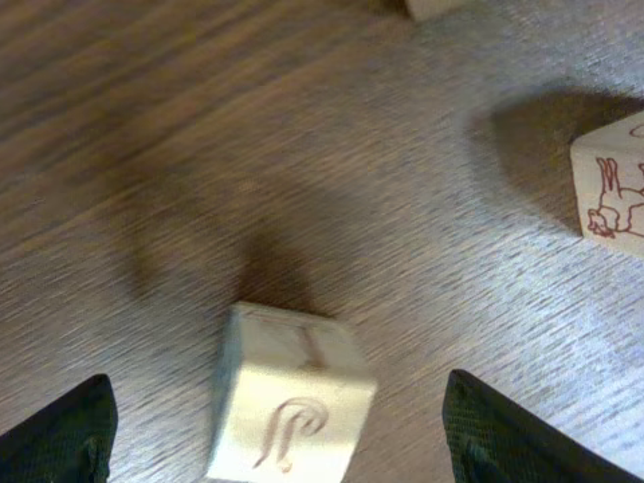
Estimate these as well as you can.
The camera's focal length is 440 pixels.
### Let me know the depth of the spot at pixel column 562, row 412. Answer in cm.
Close to 15.3 cm.

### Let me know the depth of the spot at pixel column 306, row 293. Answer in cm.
Close to 12.1 cm.

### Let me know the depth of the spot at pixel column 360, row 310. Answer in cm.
Close to 12.6 cm.

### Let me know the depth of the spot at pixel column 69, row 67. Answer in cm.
Close to 9.4 cm.

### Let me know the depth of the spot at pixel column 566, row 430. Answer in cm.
Close to 15.6 cm.

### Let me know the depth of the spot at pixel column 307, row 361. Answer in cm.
Close to 9.6 cm.

